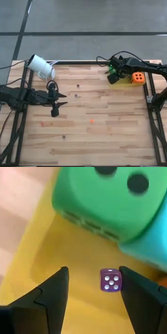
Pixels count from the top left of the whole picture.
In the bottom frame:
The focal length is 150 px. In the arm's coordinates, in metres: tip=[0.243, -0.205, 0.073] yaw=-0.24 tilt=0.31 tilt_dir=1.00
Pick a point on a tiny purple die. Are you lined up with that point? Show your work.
Tiny purple die: at (111, 280)
Spot straight below the gripper: (97, 275)
Gap right in the image ≈ 0.006 m
Gap up in the image ≈ -0.001 m
Image right, in the arm's axes = (cos(yaw), sin(yaw)) = (cos(-0.24), sin(-0.24)) = (0.971, -0.238)
Image up, in the arm's axes = (-sin(yaw), cos(yaw)) = (0.238, 0.971)
Move = gap right × image right + gap up × image up = 0.006 × (0.971, -0.238) + (-0.001) × (0.238, 0.971) = (0.006, -0.002) m
Goal = tip + move = (0.243, -0.205) + (0.006, -0.002) = (0.249, -0.207) m
Distance to move = √(0.006² + (-0.002)²) = 0.006 m
Lined up (within 0.02 m)? 0.006 < 0.02, so yes
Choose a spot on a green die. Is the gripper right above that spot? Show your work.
Green die: at (111, 199)
Spot straight below the gripper: (97, 275)
Gap right in the image ≈ 0.010 m
Gap up in the image ≈ 0.055 m
Image right, in the arm's axes = (cos(yaw), sin(yaw)) = (cos(-0.24), sin(-0.24)) = (0.971, -0.238)
Image up, in the arm's axes = (-sin(yaw), cos(yaw)) = (0.238, 0.971)
Move = gap right × image right + gap up × image up = 0.010 × (0.971, -0.238) + 0.055 × (0.238, 0.971) = (0.023, 0.051) m
Goal = tip + move = (0.243, -0.205) + (0.023, 0.051) = (0.266, -0.154) m
Distance to move = √(0.023² + 0.051²) = 0.056 m
Lined up (within 0.02 m)? 0.056 ≥ 0.02, so no
